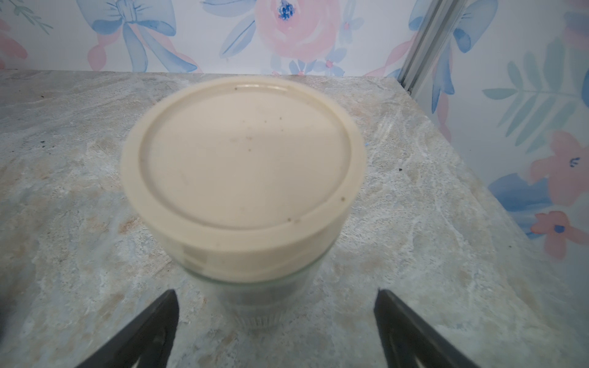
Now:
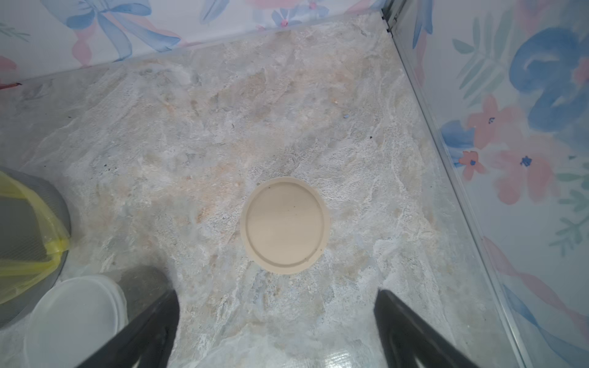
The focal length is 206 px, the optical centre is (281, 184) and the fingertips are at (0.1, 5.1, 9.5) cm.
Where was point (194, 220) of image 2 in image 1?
[116, 229]
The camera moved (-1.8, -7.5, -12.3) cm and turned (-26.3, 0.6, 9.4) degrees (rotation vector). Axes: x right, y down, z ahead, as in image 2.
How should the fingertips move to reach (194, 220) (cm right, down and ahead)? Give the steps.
Match in image 1: (116, 229)
Lens distortion: small
Without the rotation = (116, 229) rotated by (26.3, -0.6, -9.4) degrees = (118, 160)
Disparity in x = 118 - 194 = -76 px
Pixels from centre = 118 - 281 = -163 px
Depth = (focal length × move right - pixels from centre × move ahead) / disparity = (206 × (-1.8) - (-163) × (-12.3)) / (-76) = (-370.8 - 2004.9) / (-76) = -2375.7 / (-76) = 31.3 cm
Right of the camera ≈ -13.2 cm
Down from the camera ≈ 5.2 cm
From the fingertips = (right, down, depth) - fingertips = (-13.2, 5.2, 31.3) - (0.1, 5.1, 9.5) = (-13.3, 0.1, 21.8) cm
Between the fingers? no
